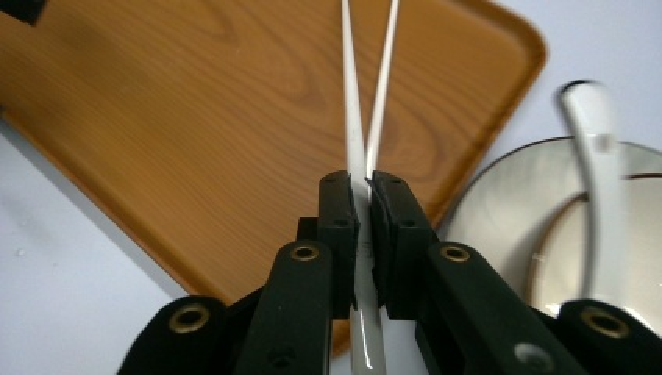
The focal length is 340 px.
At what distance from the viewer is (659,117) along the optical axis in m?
0.220

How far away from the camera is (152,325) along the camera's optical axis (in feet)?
0.184

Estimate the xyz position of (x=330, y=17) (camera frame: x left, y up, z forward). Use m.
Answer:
(0.000, 0.116, 0.232)

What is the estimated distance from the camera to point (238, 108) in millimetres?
195

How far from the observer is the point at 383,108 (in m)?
0.202

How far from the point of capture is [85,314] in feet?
0.481

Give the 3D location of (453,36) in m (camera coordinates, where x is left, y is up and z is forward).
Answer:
(-0.085, 0.104, 0.233)

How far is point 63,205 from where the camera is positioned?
166 millimetres

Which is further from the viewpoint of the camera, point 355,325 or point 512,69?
point 512,69

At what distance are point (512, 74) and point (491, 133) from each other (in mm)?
56

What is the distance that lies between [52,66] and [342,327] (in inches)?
8.66

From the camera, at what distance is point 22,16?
0.536 feet

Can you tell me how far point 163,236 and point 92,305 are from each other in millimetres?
40

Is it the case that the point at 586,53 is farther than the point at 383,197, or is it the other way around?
the point at 586,53

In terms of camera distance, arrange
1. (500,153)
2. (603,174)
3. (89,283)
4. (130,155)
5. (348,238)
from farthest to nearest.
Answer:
(500,153) > (130,155) > (89,283) > (603,174) > (348,238)

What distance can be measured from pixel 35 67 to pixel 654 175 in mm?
299

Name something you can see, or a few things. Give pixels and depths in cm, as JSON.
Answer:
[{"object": "glossy wood-grain tray", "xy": [180, 117], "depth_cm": 19.0}]

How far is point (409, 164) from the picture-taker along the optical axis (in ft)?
0.616
